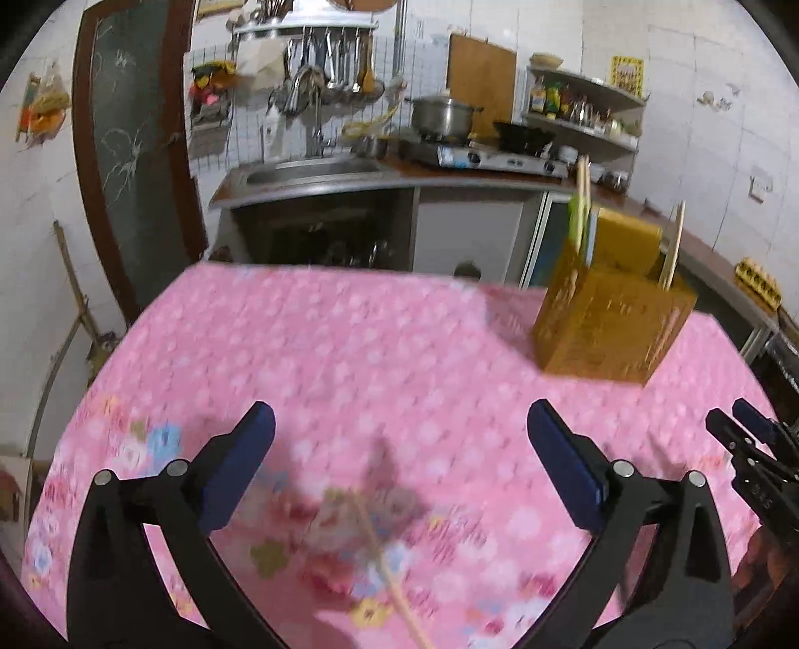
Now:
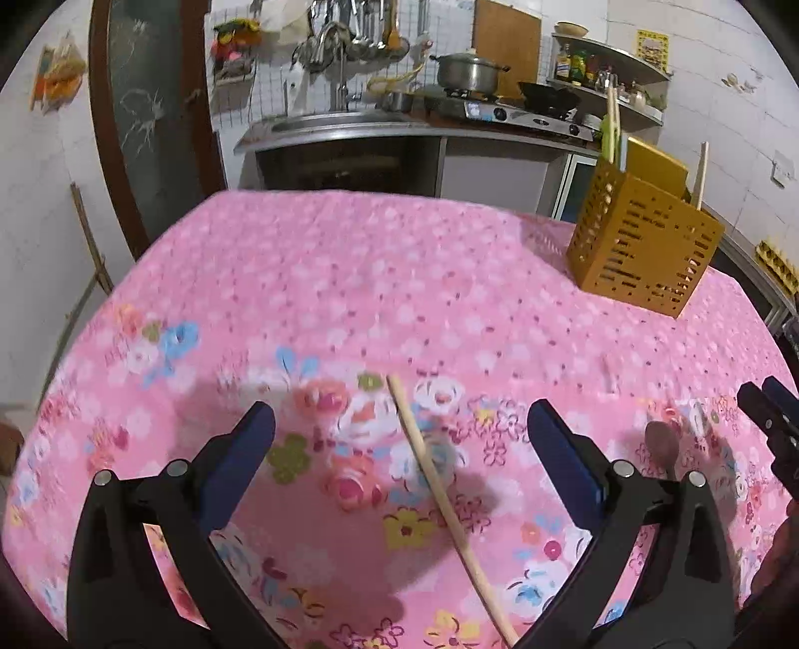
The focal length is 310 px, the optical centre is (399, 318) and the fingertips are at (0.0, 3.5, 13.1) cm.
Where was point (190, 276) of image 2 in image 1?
[167, 370]
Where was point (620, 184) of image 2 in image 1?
[585, 275]
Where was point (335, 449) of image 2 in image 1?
[307, 551]
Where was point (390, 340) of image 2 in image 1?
[352, 452]
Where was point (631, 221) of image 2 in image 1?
[596, 308]
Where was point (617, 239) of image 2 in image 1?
[582, 325]
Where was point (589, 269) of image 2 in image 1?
[553, 353]
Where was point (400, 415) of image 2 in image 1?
[360, 524]
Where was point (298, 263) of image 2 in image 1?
[266, 365]
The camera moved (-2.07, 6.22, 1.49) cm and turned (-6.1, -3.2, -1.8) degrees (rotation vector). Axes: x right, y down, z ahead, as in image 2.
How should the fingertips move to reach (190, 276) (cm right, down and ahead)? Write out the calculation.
Match in image 1: (167, 370)
Lens distortion: too large to triangulate
Depth ≈ 25.4 cm
Right of the camera ≈ -20.7 cm
Down from the camera ≈ -4.2 cm
Offset = (right, down, depth) - fingertips = (-20.7, -4.2, 25.4) - (0.0, 3.5, 13.1) = (-20.7, -7.7, 12.3) cm
Between the fingers? no
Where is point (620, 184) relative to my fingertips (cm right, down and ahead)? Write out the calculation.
Match in image 1: (585, 275)
Lens distortion: too large to triangulate
Depth ≈ 19.5 cm
Right of the camera ≈ 18.9 cm
Down from the camera ≈ -11.5 cm
Offset = (right, down, depth) - fingertips = (18.9, -11.5, 19.5) - (0.0, 3.5, 13.1) = (18.9, -15.0, 6.4) cm
Between the fingers? no
